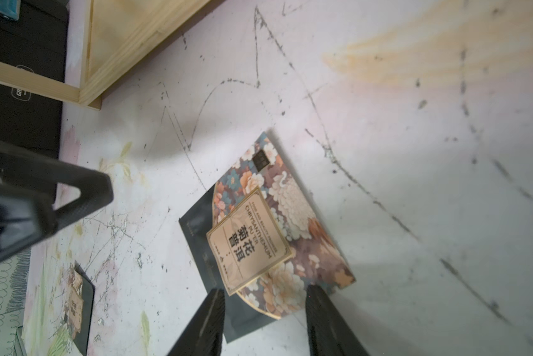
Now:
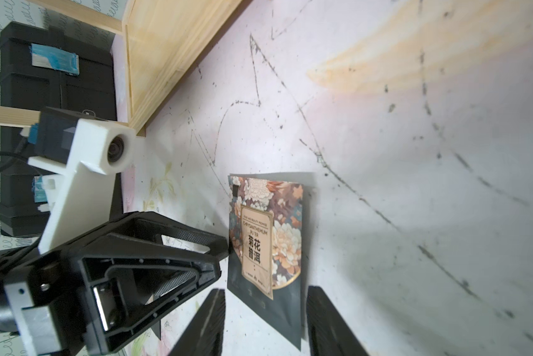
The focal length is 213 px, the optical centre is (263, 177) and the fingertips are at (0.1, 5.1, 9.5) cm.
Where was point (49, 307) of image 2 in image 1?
out of view
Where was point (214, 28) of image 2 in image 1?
out of view
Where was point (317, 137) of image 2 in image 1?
[328, 128]
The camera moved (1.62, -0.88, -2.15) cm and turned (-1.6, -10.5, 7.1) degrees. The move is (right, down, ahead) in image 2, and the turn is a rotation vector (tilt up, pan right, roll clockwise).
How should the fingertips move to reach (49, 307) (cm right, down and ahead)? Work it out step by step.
Match in image 1: out of view, so can't triangulate
Depth ≈ 11.7 cm
Right of the camera ≈ -11.8 cm
Down from the camera ≈ 6.7 cm
From the fingertips = (right, down, depth) − fingertips = (-11.8, 6.7, 11.7) − (0.1, 5.1, 9.5) = (-11.9, 1.6, 2.2) cm
Would closing now pinch that exact spot? no
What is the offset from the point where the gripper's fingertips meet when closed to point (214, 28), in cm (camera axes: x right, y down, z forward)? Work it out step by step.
Match in image 1: out of view, so can't triangulate
Depth ≈ 15.2 cm
Right of the camera ≈ -3.5 cm
Down from the camera ≈ -9.9 cm
From the fingertips = (right, down, depth) − fingertips = (-3.5, -9.9, 15.2) − (0.1, 5.1, 9.5) = (-3.6, -15.0, 5.7) cm
Would closing now pinch that exact spot? no
